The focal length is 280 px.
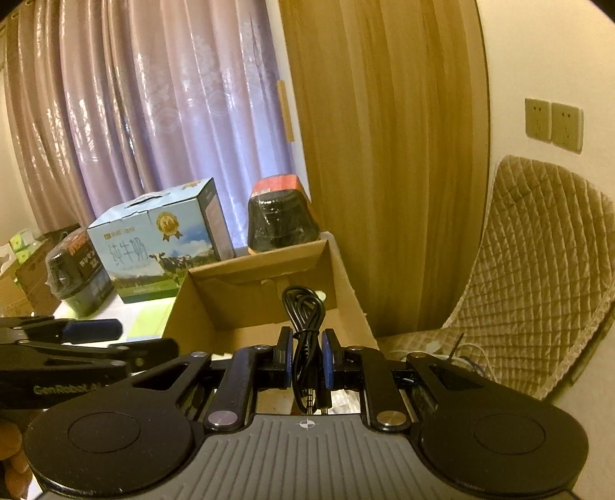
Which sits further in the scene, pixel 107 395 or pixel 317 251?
pixel 317 251

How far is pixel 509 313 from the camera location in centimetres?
55.7

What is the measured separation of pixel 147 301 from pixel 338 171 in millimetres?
522

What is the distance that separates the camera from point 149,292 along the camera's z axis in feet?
1.829

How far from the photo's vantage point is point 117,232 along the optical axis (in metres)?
0.477

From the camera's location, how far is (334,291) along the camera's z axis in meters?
0.448

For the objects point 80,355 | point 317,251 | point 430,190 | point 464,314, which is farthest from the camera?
point 464,314

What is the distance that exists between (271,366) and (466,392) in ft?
0.200

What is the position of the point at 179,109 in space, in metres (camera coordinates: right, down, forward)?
(-0.644, -0.793, 1.203)

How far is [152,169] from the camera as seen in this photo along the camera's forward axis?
4.303ft

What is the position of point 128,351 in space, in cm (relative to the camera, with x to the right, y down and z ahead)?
(-10.0, 4.7, 13.3)

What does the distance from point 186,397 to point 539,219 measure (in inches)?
25.43

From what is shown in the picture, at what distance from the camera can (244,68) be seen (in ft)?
3.603

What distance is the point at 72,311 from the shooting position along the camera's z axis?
571 mm

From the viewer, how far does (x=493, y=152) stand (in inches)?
24.07

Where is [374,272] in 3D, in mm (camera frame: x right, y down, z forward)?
(191, 16, 790)

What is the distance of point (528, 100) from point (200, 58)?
1353mm

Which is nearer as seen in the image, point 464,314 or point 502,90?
point 502,90

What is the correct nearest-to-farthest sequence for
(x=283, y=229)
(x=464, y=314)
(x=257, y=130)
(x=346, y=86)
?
1. (x=283, y=229)
2. (x=346, y=86)
3. (x=464, y=314)
4. (x=257, y=130)

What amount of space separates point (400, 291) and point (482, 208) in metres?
0.358

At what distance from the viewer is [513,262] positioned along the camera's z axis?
53.8cm

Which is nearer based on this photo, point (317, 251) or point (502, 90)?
point (317, 251)

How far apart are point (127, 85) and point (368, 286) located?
1.487m
